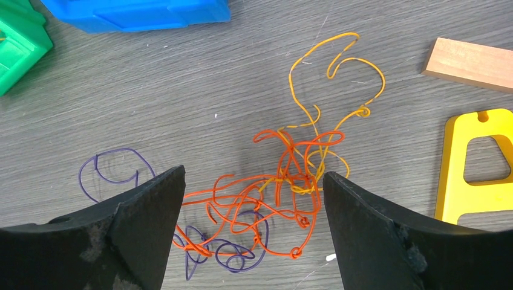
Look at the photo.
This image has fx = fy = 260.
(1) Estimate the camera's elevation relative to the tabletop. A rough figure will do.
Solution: 0.23 m.
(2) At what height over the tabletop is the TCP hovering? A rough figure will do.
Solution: 0.09 m.
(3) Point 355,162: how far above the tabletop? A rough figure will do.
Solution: 0.00 m.
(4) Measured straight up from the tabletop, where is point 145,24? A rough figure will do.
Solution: 0.03 m.
